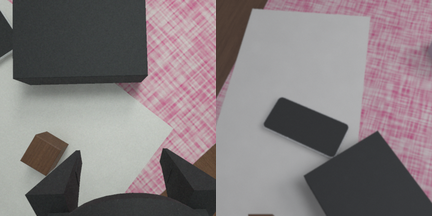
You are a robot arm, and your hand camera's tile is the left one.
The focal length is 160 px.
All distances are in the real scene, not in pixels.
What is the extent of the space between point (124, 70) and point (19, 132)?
174 millimetres

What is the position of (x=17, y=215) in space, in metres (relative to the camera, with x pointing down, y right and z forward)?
(0.153, -0.129, 0.227)

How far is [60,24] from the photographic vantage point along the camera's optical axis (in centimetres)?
19.2

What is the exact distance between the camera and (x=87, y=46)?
7.49 inches

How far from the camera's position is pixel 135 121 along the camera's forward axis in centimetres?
22.9

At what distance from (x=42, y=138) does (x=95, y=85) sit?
0.101 metres

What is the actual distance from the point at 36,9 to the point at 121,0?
104mm

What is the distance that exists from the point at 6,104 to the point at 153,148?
22.3 centimetres

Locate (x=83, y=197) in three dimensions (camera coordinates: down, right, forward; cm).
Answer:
(12.8, -3.4, 22.7)

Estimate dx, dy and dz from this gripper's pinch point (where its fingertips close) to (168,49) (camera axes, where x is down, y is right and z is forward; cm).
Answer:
(-12.7, 7.9, 10.4)

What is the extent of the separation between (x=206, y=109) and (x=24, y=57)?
10.07 inches

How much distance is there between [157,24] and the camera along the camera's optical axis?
0.776 feet

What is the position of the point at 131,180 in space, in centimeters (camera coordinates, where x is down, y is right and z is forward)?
(10.4, 3.4, 22.7)

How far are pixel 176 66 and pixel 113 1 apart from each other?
0.124 m

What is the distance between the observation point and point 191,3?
9.33 inches

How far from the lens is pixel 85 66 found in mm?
189

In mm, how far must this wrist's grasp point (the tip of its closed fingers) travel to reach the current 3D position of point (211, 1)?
268

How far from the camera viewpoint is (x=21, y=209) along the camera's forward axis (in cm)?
22.7

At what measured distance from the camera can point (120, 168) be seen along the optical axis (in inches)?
8.95

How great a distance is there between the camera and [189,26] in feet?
0.773
